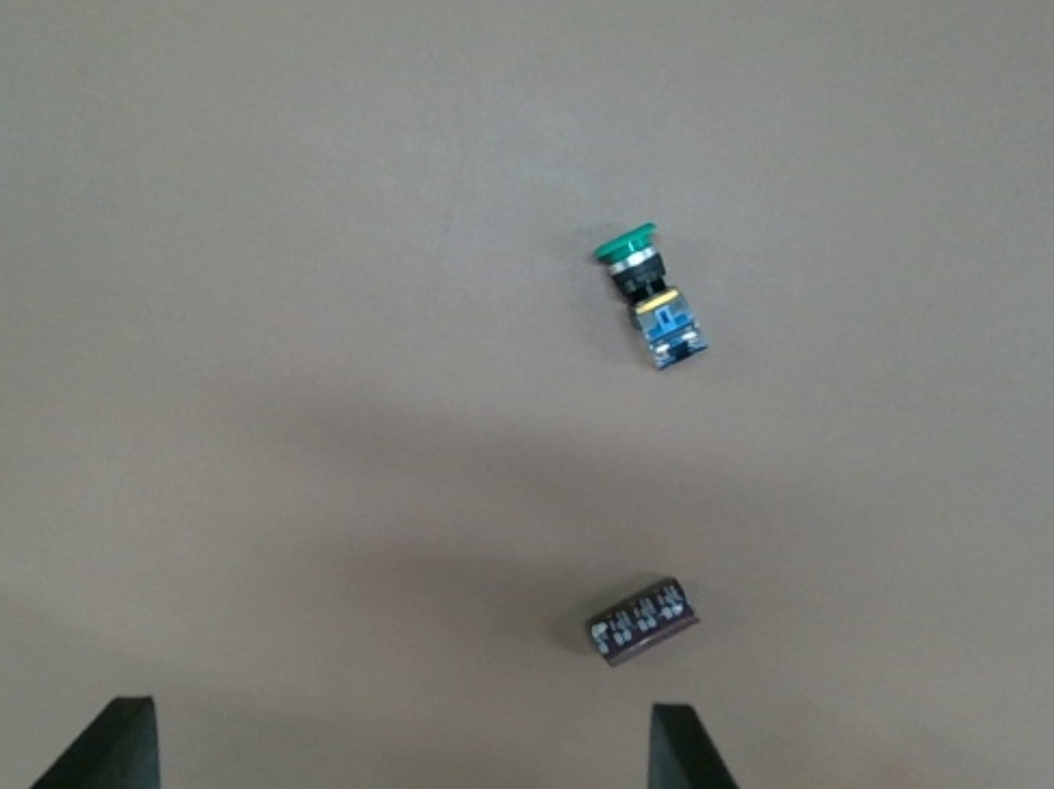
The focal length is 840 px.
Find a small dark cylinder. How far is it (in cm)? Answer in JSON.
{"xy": [647, 621], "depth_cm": 50.3}
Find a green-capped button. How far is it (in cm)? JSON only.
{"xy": [656, 298], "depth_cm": 46.3}
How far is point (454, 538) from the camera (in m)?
0.53
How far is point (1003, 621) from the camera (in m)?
0.51
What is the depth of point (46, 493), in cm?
53.9
